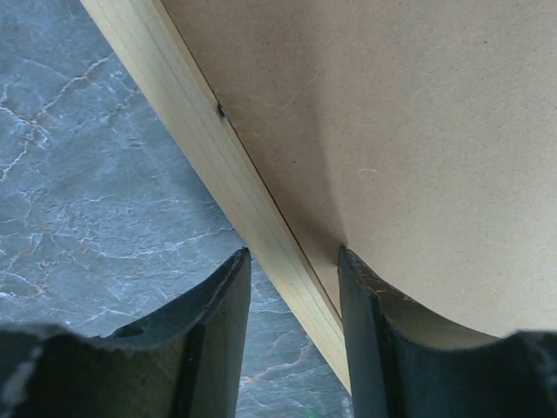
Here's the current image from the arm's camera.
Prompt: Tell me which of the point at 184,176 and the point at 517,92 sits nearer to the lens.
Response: point at 517,92

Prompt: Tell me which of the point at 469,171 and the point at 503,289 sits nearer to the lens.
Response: point at 469,171

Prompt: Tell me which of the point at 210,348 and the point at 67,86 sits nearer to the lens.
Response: point at 210,348

